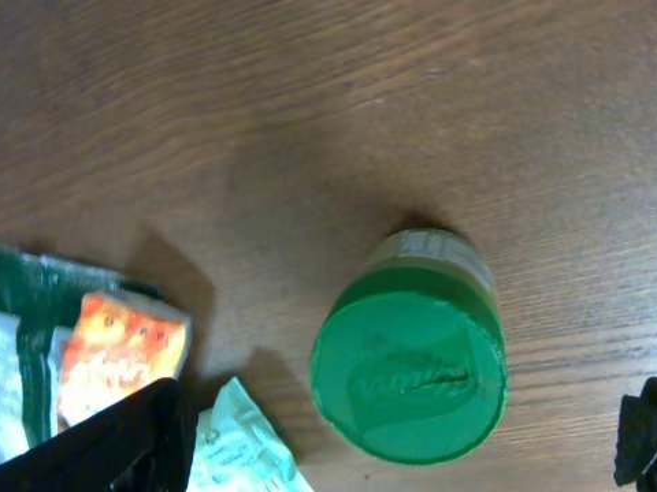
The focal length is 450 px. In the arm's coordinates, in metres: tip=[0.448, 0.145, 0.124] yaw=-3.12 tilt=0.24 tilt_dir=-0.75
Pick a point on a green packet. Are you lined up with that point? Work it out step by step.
Green packet: at (18, 289)
Going straight down, the gripper lands at: (408, 321)
Error right in the picture ≈ -0.244 m
Error up in the picture ≈ -0.036 m (measured parallel to the ground, though from here the point appears above the landing spot)
Picture right, in the arm's axes = (cos(yaw), sin(yaw)) = (cos(-3.12), sin(-3.12)) = (-1.000, -0.022)
Picture up, in the arm's axes = (-sin(yaw), cos(yaw)) = (0.022, -1.000)
Move = error right · picture right + error up · picture up = -0.244 · (-1.000, -0.022) + (-0.036) · (0.022, -1.000) = (0.243, 0.041) m
New position = tip + move = (0.448, 0.145) + (0.243, 0.041) = (0.691, 0.186) m
Distance to move = √(0.243² + 0.041²) = 0.246 m
Lined up (within 0.02 m)? 0.246 ≥ 0.02, so no
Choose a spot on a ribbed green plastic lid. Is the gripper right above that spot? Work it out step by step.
Ribbed green plastic lid: at (409, 380)
Going straight down, the gripper lands at: (408, 321)
Error right in the picture ≈ 0.001 m
Error up in the picture ≈ -0.020 m
Picture right, in the arm's axes = (cos(yaw), sin(yaw)) = (cos(-3.12), sin(-3.12)) = (-1.000, -0.022)
Picture up, in the arm's axes = (-sin(yaw), cos(yaw)) = (0.022, -1.000)
Move = error right · picture right + error up · picture up = 0.001 · (-1.000, -0.022) + (-0.020) · (0.022, -1.000) = (-0.001, 0.020) m
New position = tip + move = (0.448, 0.145) + (-0.001, 0.020) = (0.447, 0.165) m
Distance to move = √((-0.001)² + 0.020²) = 0.02002 m
Lined up (within 0.02 m)? 0.02002 ≥ 0.02, so no
